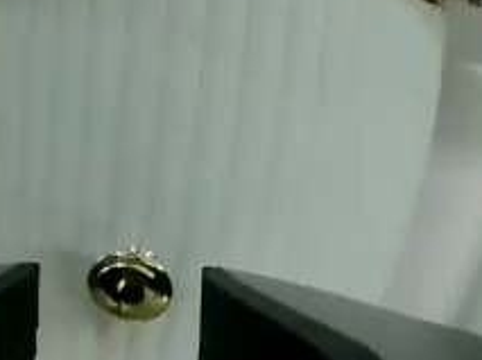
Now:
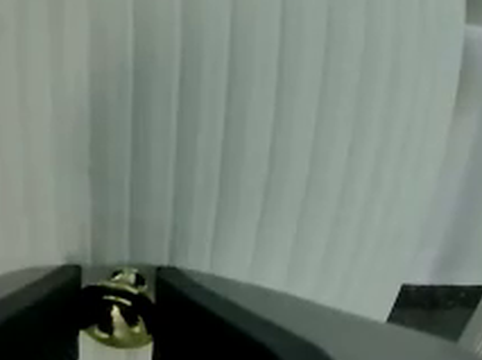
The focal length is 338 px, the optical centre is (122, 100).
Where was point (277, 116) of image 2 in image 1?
moved
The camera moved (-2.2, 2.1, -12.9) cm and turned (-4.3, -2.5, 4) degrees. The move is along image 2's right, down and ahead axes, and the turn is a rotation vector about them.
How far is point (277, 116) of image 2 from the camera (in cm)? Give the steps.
Match in image 1: it moved, so can't triangulate
Estimated depth ≈ 10.0 cm
